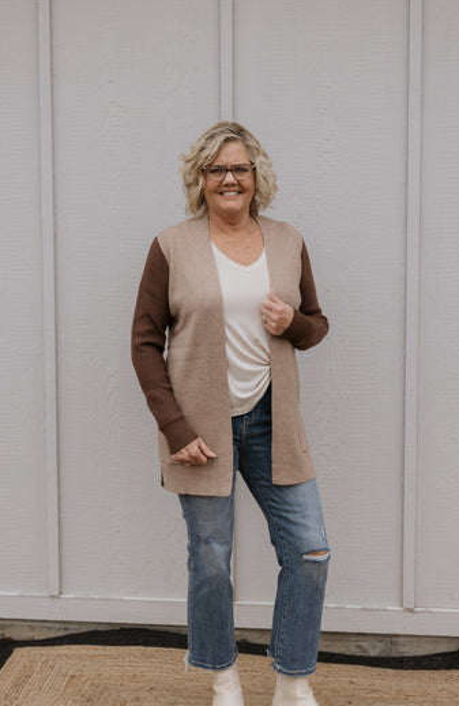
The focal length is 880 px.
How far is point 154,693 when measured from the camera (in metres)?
3.00

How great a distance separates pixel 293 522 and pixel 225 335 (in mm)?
582

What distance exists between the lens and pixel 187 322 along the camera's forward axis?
2.51 meters

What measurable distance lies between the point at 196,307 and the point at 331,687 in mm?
1477

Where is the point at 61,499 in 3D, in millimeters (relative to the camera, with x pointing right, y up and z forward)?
(-639, -558, 3360)

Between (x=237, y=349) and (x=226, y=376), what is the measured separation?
90 millimetres

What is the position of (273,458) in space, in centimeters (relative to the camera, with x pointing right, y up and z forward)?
(13, -30, 253)

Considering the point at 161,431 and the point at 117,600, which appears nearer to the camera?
the point at 161,431

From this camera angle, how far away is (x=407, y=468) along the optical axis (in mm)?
3173

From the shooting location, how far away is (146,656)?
323 centimetres

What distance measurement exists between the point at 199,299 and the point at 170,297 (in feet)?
0.34

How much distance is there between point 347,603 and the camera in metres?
3.26

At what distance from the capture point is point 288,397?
2537 mm

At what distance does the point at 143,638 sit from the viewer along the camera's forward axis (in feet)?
10.9

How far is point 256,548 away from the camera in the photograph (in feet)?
10.8

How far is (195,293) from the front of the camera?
2465 mm

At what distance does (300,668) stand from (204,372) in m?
0.92

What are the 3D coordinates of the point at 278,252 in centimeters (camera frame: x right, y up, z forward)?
(14, 29, 257)

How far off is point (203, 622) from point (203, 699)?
0.51m

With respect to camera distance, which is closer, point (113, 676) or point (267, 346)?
point (267, 346)
